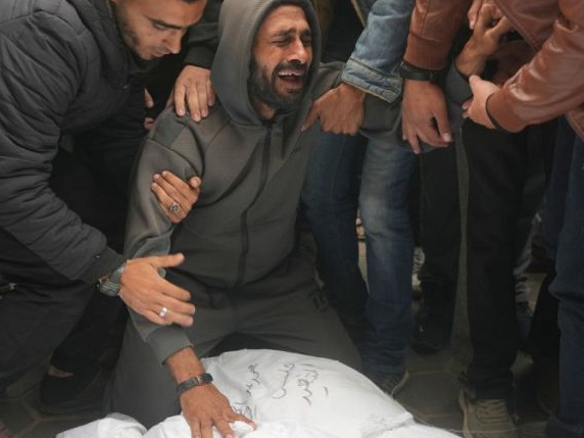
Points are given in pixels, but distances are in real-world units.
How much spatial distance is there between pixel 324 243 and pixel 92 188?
77 centimetres

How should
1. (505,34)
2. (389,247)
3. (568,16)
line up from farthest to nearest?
(389,247) > (505,34) > (568,16)

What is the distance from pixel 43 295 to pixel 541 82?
1477 millimetres

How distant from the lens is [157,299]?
8.23 feet

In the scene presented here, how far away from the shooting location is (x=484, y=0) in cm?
234

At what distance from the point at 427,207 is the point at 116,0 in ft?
4.41

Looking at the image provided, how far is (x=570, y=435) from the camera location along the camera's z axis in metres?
2.51

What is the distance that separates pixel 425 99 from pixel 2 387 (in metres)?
1.44

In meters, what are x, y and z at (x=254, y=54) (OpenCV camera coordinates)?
(-0.10, -0.43, 2.60)

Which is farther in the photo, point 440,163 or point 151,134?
point 440,163

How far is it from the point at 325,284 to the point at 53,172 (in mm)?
1002

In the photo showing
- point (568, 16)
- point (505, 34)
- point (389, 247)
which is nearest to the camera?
point (568, 16)

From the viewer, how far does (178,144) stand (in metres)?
2.66

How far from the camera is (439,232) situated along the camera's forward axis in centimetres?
335

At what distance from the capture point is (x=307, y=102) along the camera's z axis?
273 centimetres

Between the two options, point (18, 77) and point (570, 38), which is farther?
point (18, 77)

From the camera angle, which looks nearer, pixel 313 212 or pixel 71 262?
pixel 71 262

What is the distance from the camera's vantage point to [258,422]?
2411 millimetres

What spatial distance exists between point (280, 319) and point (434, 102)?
863 millimetres

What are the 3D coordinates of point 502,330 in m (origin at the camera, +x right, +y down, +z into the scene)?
(0.62, 0.33, 2.91)

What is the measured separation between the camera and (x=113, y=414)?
264 cm

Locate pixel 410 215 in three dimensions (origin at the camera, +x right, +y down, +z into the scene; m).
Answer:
(0.46, -0.01, 3.82)

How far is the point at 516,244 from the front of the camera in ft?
10.7
